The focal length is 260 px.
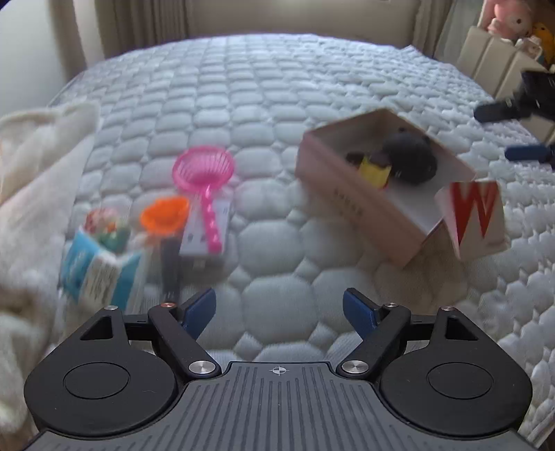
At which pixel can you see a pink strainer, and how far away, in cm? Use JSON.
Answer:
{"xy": [205, 170], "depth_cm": 32.9}

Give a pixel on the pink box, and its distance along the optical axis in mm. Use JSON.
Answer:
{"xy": [350, 198], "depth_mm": 288}

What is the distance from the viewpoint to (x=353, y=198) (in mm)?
285

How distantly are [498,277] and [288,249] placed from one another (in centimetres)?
30.7

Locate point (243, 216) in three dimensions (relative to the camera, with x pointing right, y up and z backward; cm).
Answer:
(-4.0, 1.5, -30.4)

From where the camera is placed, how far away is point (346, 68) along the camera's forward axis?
2.081 feet

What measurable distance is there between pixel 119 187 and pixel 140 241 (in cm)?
11.3

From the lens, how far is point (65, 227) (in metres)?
0.261

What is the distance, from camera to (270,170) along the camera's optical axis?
13.86 inches

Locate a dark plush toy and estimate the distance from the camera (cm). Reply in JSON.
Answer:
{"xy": [411, 156], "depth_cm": 31.6}

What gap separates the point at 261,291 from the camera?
0.252 metres

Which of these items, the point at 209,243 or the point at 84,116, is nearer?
the point at 209,243

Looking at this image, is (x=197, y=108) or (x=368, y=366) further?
(x=197, y=108)

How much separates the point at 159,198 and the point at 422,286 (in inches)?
13.48

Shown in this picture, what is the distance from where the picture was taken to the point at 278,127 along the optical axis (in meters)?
0.417

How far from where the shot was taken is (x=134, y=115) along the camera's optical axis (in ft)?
1.462

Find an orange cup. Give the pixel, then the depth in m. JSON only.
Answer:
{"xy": [165, 217], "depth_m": 0.273}

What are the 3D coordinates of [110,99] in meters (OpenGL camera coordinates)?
(-0.430, 0.334, -0.503)

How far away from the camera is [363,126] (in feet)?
1.208

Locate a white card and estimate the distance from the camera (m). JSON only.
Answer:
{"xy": [201, 239], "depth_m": 0.262}

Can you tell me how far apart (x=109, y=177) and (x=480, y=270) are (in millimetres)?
558

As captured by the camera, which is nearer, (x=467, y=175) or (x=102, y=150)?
(x=467, y=175)

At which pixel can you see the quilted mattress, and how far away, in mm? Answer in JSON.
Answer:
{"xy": [278, 104], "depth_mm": 467}
